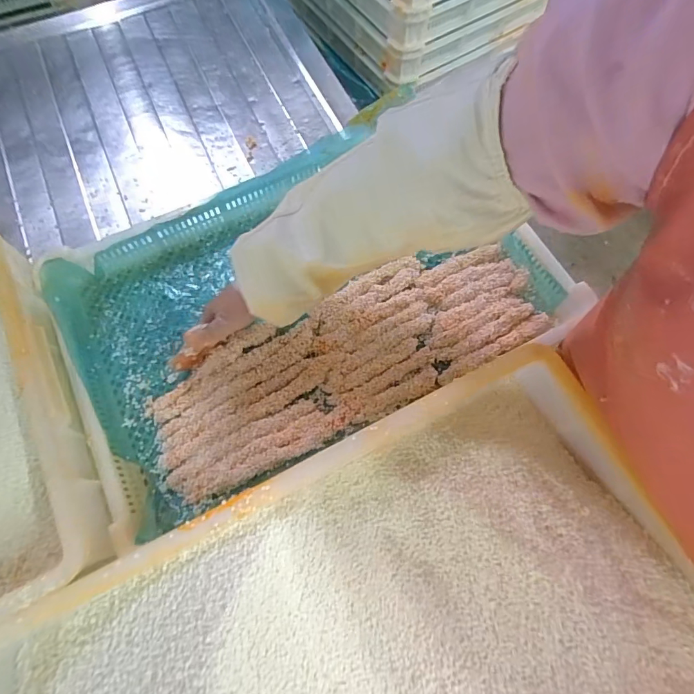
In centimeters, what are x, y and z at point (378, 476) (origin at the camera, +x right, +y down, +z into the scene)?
(3.0, 12.3, 39.4)

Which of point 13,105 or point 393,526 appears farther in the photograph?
point 13,105

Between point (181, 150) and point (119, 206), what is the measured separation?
0.427 feet

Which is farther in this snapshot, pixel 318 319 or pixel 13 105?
pixel 13 105

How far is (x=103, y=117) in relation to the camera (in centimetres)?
68.7

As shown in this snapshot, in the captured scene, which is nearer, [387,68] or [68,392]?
[68,392]

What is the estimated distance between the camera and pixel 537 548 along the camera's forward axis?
363 mm

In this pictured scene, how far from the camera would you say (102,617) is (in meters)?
0.353

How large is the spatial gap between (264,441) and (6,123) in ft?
2.297

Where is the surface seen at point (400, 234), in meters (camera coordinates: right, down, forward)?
(0.044, -0.092, 0.340)

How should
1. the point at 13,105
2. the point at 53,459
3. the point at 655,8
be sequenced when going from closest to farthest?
the point at 655,8 → the point at 53,459 → the point at 13,105

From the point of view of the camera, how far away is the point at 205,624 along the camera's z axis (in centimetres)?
31.7

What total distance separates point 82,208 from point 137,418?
35.3cm

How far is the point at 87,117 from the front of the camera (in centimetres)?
68.4

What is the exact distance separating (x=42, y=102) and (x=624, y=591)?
103.1cm

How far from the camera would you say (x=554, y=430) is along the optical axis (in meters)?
0.435

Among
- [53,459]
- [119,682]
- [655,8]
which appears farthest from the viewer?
[53,459]

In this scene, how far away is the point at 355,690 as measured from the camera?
330 mm

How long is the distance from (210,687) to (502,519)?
0.265 metres

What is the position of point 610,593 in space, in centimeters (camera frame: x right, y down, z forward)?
(21.5, 20.1, 33.9)

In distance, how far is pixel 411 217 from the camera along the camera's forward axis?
318 millimetres

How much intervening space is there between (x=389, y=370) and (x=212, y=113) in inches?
20.78

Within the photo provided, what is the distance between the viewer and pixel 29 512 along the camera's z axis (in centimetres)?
43.1
